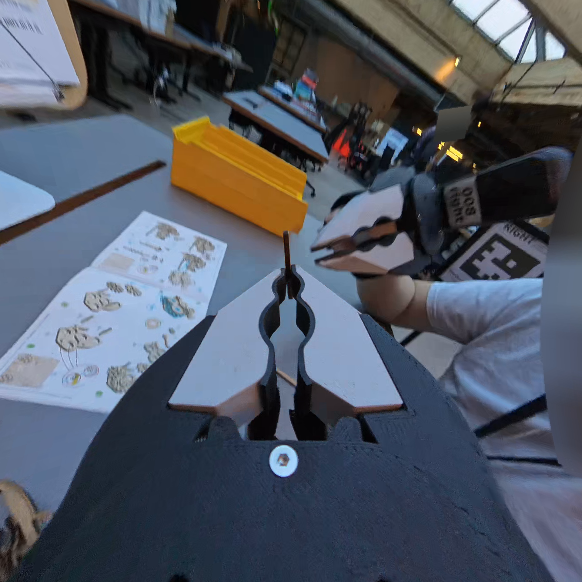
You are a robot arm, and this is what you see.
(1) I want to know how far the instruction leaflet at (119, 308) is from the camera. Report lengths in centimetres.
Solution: about 26.3 cm
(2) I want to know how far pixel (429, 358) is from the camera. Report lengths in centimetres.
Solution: about 189.1 cm
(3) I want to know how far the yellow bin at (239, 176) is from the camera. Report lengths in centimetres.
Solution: about 47.3 cm
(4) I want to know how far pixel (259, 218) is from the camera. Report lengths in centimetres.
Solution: about 53.8 cm
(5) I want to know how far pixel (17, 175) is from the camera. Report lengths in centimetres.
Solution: about 32.7 cm
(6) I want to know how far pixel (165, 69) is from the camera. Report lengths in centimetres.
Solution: about 319.9 cm
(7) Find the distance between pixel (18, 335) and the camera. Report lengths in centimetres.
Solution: about 21.1 cm
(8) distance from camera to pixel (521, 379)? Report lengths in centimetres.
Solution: about 34.4 cm
